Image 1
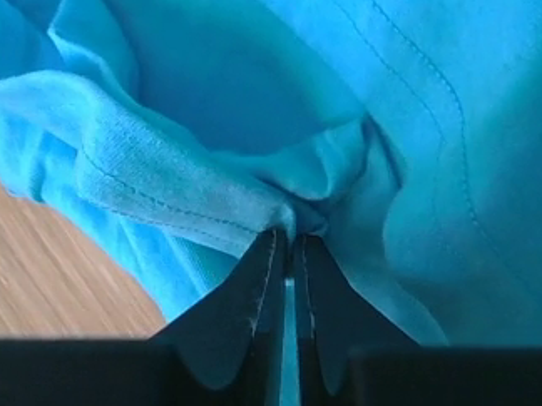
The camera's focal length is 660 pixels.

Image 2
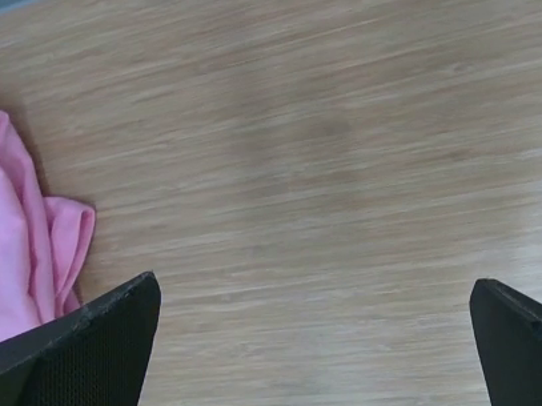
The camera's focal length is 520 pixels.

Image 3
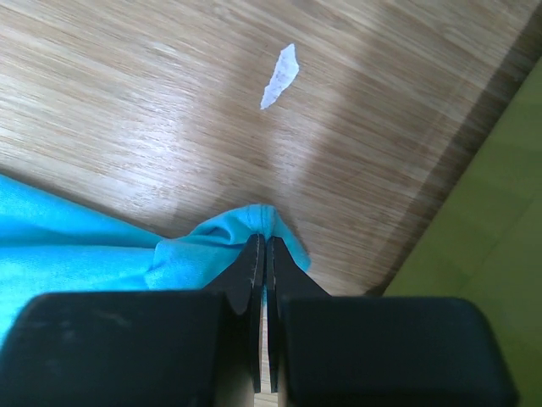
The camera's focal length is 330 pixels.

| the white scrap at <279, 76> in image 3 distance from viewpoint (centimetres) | 14.4 |
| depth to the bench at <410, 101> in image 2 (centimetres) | 28.0 |
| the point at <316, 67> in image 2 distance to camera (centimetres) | 29.8 |
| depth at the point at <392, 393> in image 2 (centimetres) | 29.8 |
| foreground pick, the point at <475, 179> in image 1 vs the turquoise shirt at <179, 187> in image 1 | point at <475, 179> in image 1 |
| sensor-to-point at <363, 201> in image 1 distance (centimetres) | 13.7 |
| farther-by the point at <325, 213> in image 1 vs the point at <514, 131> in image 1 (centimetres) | 4.3 |
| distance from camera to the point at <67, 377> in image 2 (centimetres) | 9.9 |
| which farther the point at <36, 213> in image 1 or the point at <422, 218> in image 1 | point at <36, 213> in image 1 |
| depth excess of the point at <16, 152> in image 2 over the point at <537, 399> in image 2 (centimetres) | 26.1 |
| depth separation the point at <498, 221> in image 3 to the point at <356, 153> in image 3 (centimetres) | 4.0 |
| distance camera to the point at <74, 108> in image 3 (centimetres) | 13.8 |
